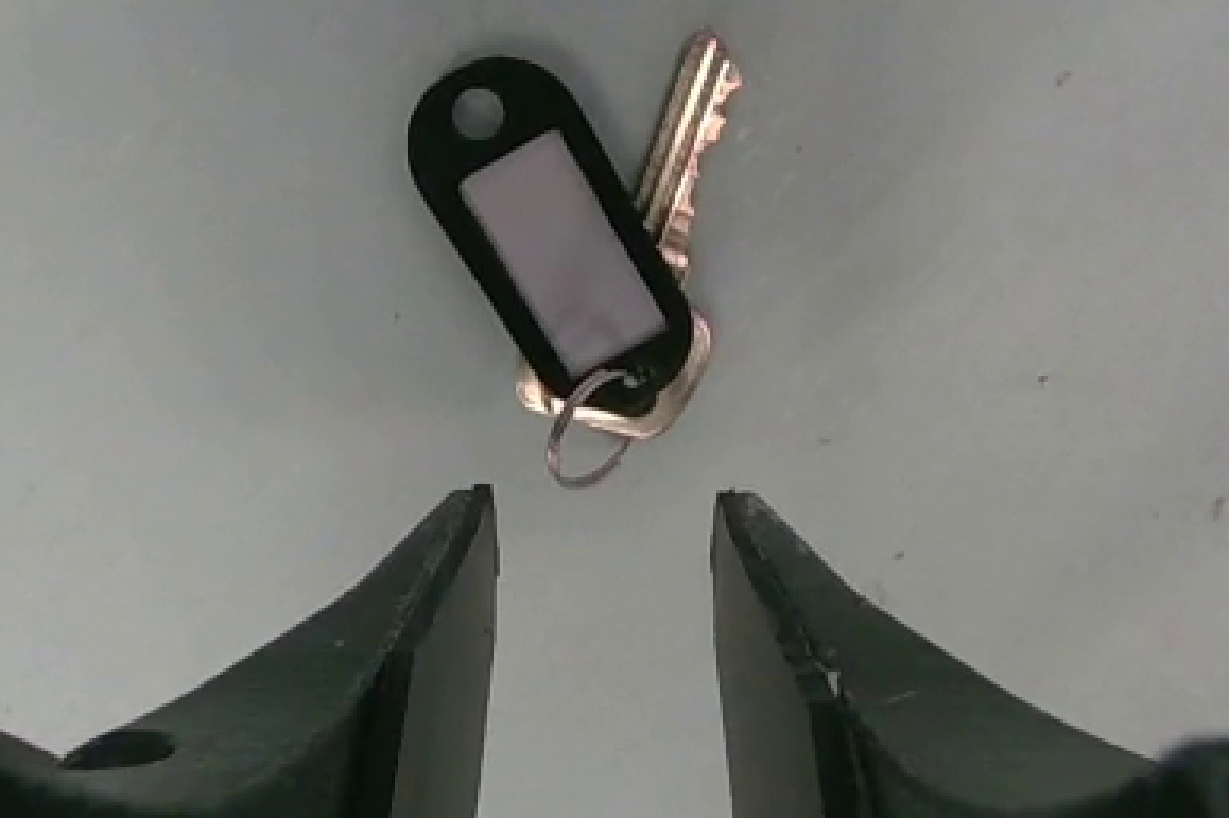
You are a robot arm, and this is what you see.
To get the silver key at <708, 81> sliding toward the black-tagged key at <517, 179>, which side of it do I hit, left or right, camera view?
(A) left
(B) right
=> (B) right
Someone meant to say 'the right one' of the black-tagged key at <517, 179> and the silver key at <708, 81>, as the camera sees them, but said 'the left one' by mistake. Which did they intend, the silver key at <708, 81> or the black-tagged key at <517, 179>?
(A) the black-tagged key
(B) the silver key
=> (B) the silver key
